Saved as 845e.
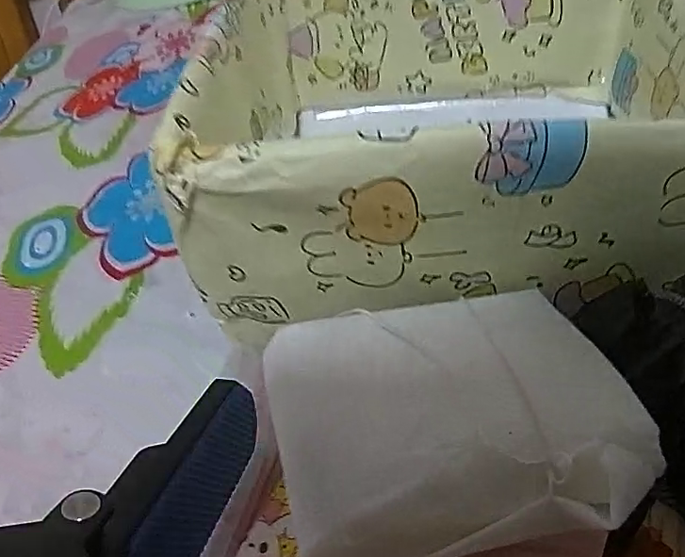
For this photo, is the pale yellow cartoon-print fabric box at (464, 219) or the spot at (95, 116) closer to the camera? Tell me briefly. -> Going with the pale yellow cartoon-print fabric box at (464, 219).
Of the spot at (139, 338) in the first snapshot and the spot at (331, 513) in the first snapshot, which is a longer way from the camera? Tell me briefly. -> Looks like the spot at (139, 338) in the first snapshot.
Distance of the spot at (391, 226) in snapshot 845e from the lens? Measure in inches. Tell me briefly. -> About 6.0 inches from the camera.
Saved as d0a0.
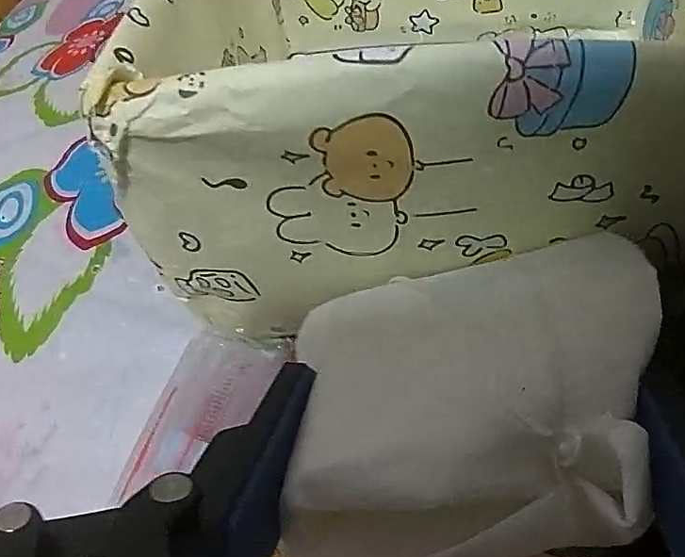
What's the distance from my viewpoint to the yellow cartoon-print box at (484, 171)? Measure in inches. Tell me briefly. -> Approximately 4.5 inches.
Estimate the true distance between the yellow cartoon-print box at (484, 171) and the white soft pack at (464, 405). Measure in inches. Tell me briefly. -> Best guess: 1.9 inches.
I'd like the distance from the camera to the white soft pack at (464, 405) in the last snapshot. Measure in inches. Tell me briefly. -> 3.8 inches or so.
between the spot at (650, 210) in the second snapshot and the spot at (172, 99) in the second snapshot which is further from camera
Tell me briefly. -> The spot at (650, 210) in the second snapshot is further.
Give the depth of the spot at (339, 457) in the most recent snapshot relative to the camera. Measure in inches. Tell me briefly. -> That's 3.8 inches.
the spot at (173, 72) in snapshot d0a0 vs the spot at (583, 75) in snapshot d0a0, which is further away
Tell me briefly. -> The spot at (173, 72) in snapshot d0a0, by depth.
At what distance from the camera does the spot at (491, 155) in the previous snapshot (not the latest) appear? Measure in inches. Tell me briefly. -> Its depth is about 5.3 inches.
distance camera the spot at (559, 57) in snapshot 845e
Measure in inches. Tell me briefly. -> The camera is 10.3 inches from the spot at (559, 57) in snapshot 845e.
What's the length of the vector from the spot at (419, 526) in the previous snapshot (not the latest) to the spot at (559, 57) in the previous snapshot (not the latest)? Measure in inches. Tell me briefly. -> The distance is about 9.3 inches.
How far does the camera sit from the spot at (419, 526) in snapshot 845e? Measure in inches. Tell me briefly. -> It's 4.5 inches away.
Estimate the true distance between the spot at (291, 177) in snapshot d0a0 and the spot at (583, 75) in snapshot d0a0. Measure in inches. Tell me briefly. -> It comes to 2.4 inches.
